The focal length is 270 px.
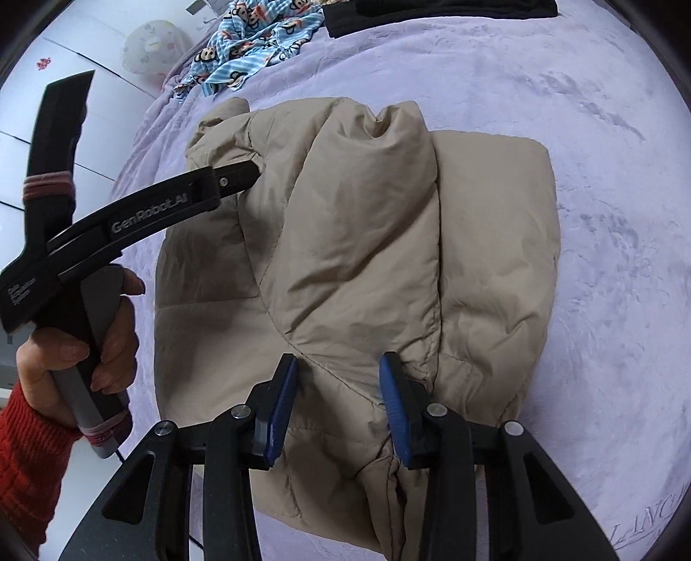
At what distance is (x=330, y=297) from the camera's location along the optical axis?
0.119m

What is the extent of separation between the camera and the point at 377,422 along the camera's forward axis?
0.108m

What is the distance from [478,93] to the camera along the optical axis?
19.1 cm

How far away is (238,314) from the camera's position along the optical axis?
0.454 ft

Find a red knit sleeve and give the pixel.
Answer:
(26, 457)

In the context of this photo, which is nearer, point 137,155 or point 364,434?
point 364,434

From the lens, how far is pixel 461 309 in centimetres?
10.8

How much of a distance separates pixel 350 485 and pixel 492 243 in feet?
0.431

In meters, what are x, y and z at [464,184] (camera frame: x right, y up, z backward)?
(0.060, 0.052, -0.109)

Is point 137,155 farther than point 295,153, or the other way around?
point 137,155

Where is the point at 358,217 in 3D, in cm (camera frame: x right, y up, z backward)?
(0.8, 3.2, -10.9)

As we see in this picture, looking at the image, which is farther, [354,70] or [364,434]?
[354,70]

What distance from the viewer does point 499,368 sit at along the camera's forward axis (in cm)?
9.3

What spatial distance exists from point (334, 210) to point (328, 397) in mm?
84

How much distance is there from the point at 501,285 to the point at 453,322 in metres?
0.029

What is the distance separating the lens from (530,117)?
162mm

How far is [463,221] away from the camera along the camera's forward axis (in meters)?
0.107

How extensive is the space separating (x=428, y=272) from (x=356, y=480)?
0.107m
